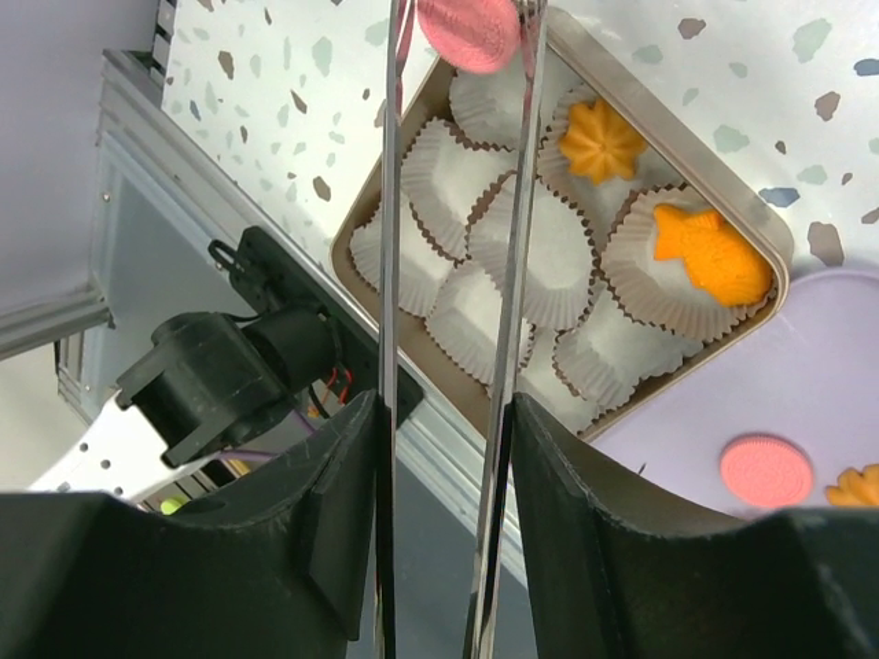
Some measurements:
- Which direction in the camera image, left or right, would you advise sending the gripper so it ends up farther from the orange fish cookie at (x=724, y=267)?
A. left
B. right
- A
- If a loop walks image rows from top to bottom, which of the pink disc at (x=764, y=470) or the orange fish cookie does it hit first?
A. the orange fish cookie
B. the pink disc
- A
